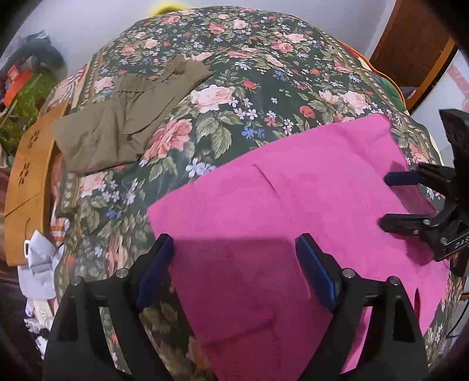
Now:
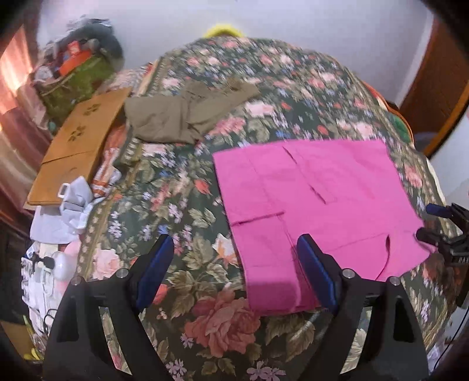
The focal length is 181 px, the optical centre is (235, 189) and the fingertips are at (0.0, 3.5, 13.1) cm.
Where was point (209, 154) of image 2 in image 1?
[145, 201]
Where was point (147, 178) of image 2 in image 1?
[94, 225]
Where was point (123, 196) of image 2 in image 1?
[75, 260]
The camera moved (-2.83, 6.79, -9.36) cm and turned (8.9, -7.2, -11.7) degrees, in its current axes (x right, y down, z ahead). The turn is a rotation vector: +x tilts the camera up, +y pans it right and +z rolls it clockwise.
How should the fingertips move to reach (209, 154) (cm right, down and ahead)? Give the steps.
Same point in image 1: (145, 201)
Lens distortion: small
With the camera's turn undone = (145, 201) rotated by (-8.9, 7.2, 11.7) degrees = (167, 212)
Shift in y = 212 - 154 = 58 px
Pixels from centre = 212 - 189 = 23 px
Depth = (focal length * move down - pixels from centre * move ahead) / shift = (181 * 6.79 - 23 * (-9.36)) / 58 = (1228.99 - (-215.28)) / 58 = 1444.27 / 58 = 24.9 cm
Right of the camera: about -3.7 cm
Down from the camera: about -4.9 cm
From the fingertips = (right, down, depth) - fingertips = (-3.7, -4.9, 24.9) - (0.0, 3.5, 13.1) = (-3.7, -8.4, 11.8) cm
Between the fingers? no
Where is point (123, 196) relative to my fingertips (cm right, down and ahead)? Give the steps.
Same point in image 1: (75, 260)
Lens distortion: too large to triangulate
Estimated depth: about 27.3 cm
Right of the camera: about -19.6 cm
Down from the camera: about 1.4 cm
From the fingertips = (right, down, depth) - fingertips = (-19.6, 1.4, 27.3) - (0.0, 3.5, 13.1) = (-19.6, -2.1, 14.2) cm
Between the fingers? no
